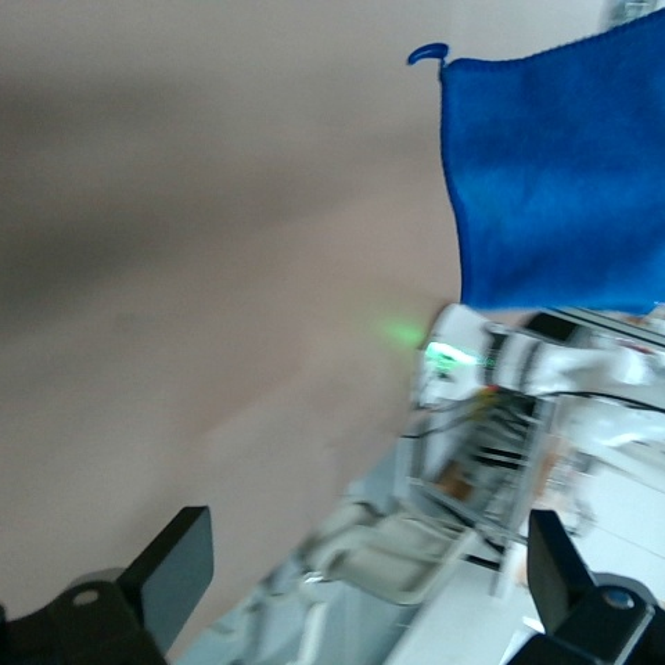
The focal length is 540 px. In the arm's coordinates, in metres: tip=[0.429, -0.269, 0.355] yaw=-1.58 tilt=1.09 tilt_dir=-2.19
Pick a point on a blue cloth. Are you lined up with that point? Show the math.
Blue cloth: at (579, 144)
Where the gripper would land if lowered vertically: left of the image
Offset right in the image: about 0.219 m
Offset up in the image: about 0.063 m
Image right, in the arm's axes = (cos(yaw), sin(yaw)) = (cos(-1.58), sin(-1.58)) = (-0.009, -1.000)
Image up, in the arm's axes = (-sin(yaw), cos(yaw)) = (1.000, -0.009)
Move = offset right * image right + offset up * image up = 0.219 * (-0.009, -1.000) + 0.063 * (1.000, -0.009) = (0.061, -0.220) m
Target = tip + move = (0.429, -0.269) + (0.061, -0.220) = (0.490, -0.489) m
Length of the move = sqrt(0.061^2 + (-0.220)^2) = 0.228 m
Lined up (within 0.02 m)? 0.228 >= 0.02, so no
